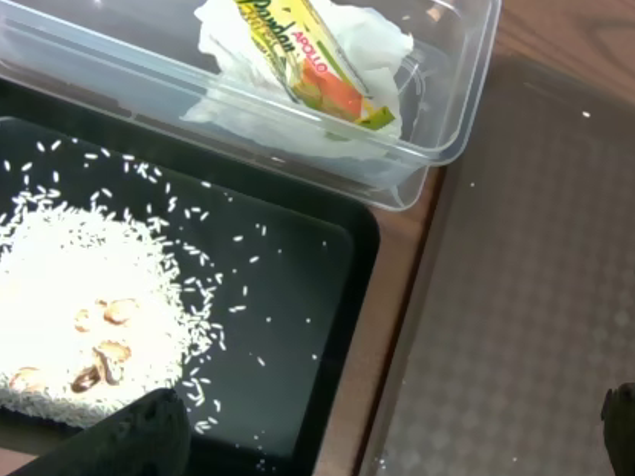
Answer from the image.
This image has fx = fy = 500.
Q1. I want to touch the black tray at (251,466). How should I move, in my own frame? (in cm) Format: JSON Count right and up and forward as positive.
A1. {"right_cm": -9, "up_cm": -19, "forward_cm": 14}

